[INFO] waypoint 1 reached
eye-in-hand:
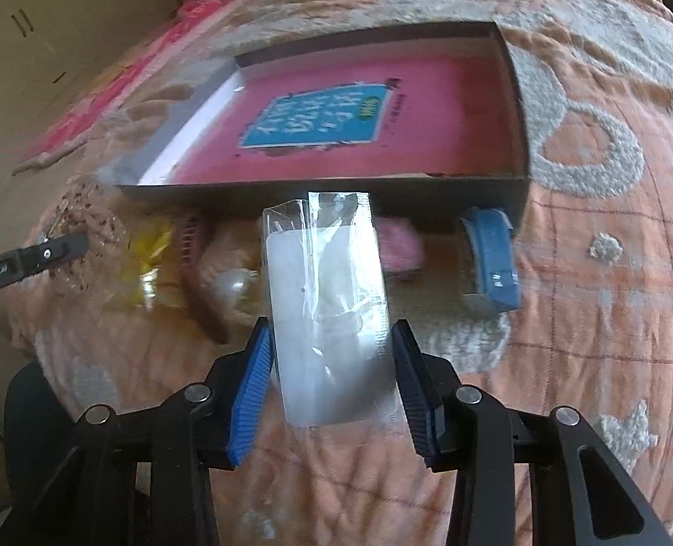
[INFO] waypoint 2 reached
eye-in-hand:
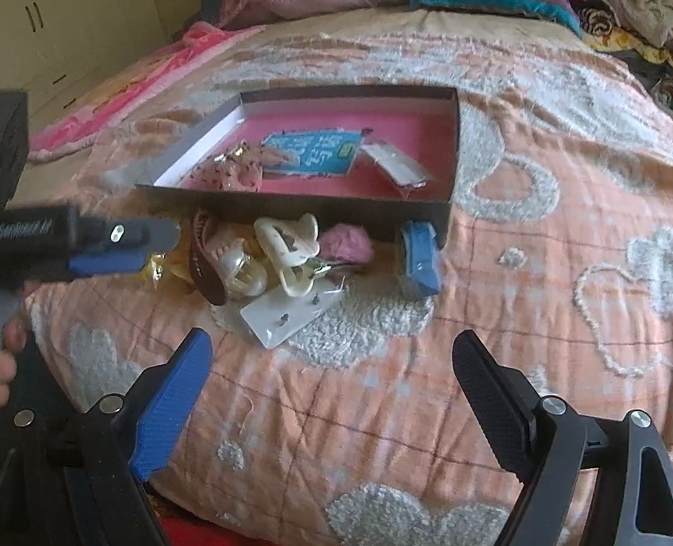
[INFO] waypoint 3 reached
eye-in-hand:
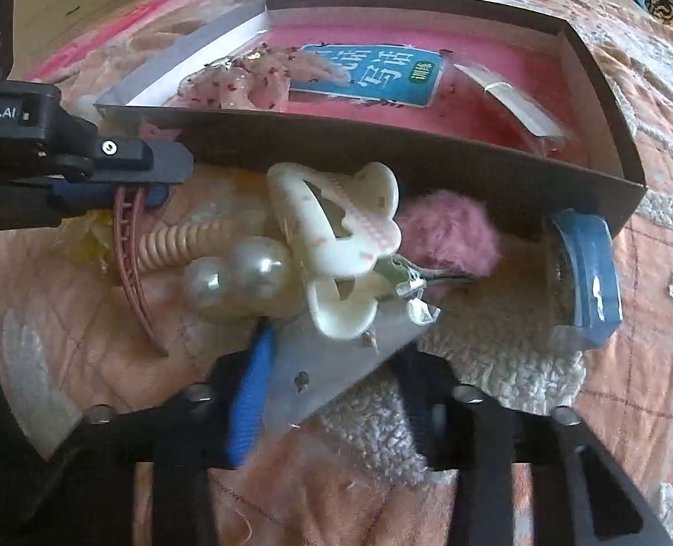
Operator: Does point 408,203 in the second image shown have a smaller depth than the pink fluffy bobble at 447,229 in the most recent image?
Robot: no
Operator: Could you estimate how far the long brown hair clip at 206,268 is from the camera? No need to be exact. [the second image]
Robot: 0.22 meters
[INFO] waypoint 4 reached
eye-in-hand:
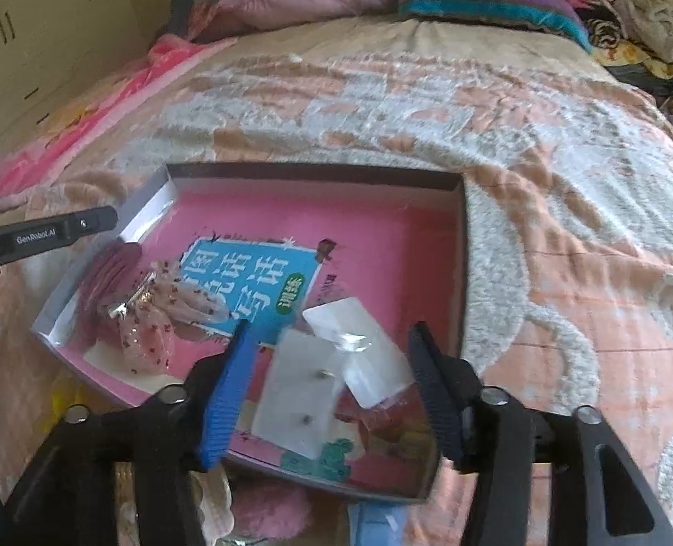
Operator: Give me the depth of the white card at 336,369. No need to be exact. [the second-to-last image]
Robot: 0.11 meters
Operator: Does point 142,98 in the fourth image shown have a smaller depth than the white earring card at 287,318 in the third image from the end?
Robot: no
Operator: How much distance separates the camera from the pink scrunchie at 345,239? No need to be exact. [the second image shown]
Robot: 0.23 meters
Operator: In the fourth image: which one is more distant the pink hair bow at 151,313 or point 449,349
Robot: the pink hair bow at 151,313
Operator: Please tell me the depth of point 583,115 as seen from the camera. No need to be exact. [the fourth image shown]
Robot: 0.37 meters
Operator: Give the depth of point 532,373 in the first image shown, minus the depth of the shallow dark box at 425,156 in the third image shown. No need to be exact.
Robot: 0.02 meters
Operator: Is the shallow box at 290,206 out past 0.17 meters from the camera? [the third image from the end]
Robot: yes
